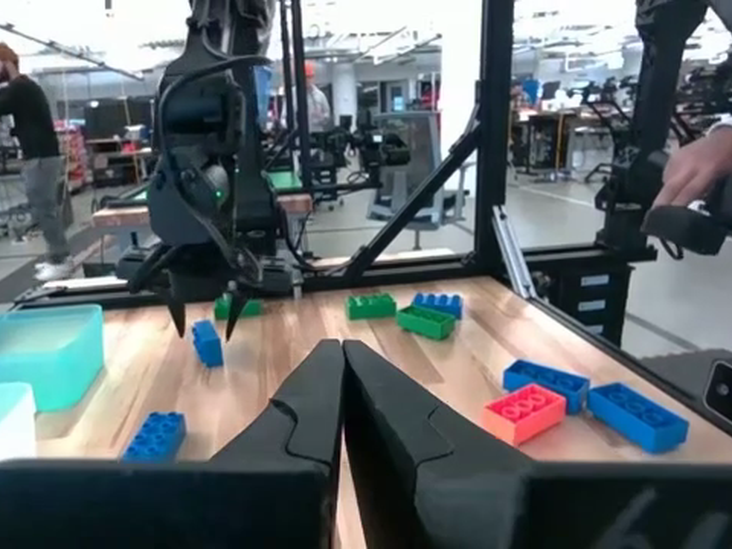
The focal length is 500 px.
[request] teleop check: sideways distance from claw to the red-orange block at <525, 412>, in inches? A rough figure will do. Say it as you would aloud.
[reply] Right six inches
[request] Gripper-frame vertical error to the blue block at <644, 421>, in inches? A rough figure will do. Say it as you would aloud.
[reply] Down seven inches
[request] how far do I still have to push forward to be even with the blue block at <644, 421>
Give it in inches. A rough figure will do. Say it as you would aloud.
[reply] Eight inches
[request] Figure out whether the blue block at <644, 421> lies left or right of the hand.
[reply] Right
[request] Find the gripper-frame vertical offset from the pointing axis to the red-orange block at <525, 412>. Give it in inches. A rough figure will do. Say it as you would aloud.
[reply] Down seven inches
